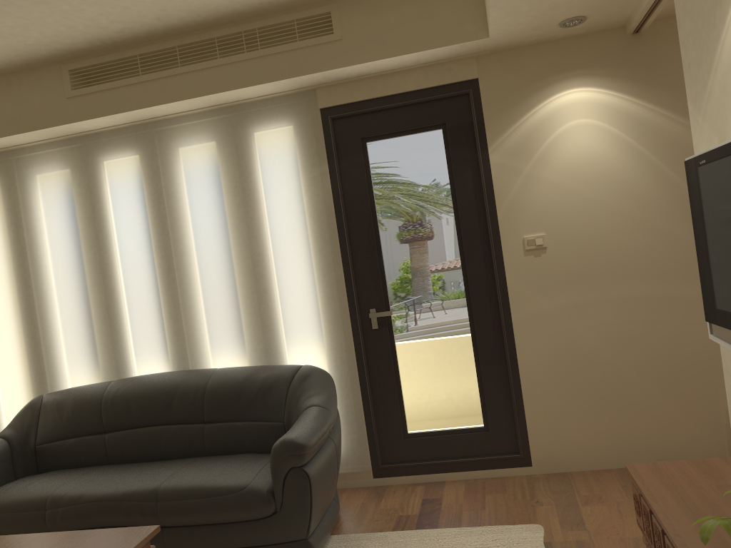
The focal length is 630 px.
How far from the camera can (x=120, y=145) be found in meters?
4.32

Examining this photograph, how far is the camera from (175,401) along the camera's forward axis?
12.7 feet

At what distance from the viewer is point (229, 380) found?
12.7 feet

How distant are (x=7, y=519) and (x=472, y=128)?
3441 millimetres

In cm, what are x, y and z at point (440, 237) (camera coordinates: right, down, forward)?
(48, -23, 401)

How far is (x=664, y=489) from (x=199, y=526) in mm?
2202

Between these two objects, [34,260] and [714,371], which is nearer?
[714,371]

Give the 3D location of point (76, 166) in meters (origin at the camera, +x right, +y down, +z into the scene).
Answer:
(-2.01, -0.74, 4.39)

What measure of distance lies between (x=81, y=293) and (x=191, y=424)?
1338 millimetres

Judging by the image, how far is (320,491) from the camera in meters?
3.21

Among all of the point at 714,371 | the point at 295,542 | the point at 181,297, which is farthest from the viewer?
the point at 181,297

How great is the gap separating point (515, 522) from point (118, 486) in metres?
2.10

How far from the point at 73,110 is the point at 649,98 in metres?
3.55

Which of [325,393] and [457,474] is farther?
[457,474]

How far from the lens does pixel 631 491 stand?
3.47 m

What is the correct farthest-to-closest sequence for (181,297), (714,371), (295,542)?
(181,297) → (714,371) → (295,542)

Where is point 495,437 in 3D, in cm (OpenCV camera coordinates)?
(81, 103, 397)

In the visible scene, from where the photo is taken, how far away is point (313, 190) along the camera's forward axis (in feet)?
13.4

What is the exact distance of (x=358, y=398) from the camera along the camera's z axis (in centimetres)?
409

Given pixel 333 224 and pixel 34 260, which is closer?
pixel 333 224

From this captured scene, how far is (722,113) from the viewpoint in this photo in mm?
2456

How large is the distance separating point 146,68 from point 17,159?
1.19 meters

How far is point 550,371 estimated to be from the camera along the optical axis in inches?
152
